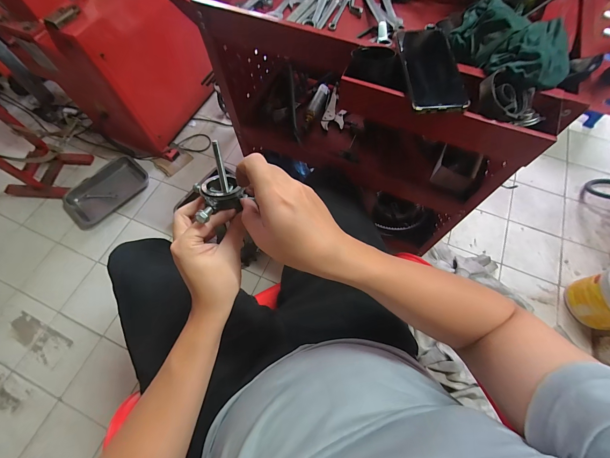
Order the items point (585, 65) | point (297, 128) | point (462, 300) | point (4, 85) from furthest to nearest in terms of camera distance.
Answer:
point (4, 85) > point (297, 128) > point (585, 65) > point (462, 300)

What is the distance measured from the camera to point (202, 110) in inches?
49.86

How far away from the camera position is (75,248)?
103.2cm

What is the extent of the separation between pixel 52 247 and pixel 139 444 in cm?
113.3

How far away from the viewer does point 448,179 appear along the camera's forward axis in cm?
65.1

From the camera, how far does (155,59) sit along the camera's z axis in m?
0.99

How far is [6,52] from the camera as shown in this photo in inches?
42.23

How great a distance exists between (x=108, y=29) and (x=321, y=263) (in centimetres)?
102.3

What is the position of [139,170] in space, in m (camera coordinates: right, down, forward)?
(-0.697, -0.245, 1.132)

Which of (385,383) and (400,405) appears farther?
(385,383)

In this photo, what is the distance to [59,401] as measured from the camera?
82.9cm

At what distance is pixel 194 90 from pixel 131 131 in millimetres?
337

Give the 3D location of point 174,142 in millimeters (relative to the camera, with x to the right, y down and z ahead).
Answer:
(-576, -383, 1192)

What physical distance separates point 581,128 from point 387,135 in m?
0.99

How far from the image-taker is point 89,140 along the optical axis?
1.22 metres

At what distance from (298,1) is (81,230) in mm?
1101

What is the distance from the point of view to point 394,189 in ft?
2.74

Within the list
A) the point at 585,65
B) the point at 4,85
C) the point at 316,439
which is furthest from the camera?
the point at 4,85

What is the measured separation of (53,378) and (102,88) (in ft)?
3.12

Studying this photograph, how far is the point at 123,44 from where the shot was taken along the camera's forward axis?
854mm

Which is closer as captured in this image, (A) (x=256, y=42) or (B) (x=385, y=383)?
(B) (x=385, y=383)

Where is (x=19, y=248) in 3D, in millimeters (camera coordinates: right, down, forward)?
(-1083, 72, 1021)

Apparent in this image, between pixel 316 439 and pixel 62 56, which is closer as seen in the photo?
pixel 316 439
